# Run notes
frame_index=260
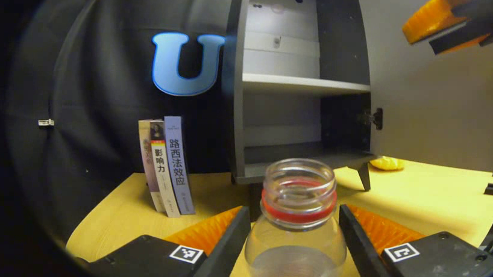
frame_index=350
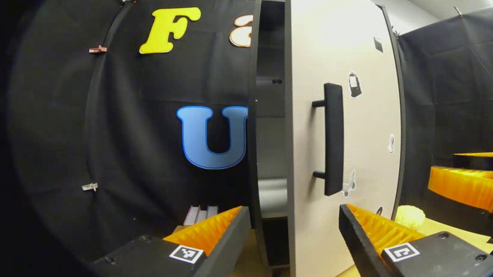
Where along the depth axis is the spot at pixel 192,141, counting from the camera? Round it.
83 cm
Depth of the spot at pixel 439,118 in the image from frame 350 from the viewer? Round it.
74 cm
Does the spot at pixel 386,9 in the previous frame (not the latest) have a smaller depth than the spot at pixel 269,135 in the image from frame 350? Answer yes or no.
yes
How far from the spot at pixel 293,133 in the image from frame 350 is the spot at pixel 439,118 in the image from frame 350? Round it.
125 cm
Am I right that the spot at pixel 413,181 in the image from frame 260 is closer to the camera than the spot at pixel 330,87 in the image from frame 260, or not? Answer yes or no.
no
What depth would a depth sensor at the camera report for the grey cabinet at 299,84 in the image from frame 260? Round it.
36 cm
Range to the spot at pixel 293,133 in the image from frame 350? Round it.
19 cm
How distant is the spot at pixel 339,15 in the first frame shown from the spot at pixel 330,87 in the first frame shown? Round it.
39 cm
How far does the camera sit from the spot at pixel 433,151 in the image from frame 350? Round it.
78 cm
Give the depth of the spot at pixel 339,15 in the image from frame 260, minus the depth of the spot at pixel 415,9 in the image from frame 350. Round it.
-58 cm
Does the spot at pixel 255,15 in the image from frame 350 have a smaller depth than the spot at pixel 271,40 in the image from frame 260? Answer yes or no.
yes
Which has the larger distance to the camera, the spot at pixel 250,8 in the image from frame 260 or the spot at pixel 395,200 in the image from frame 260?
the spot at pixel 250,8 in the image from frame 260
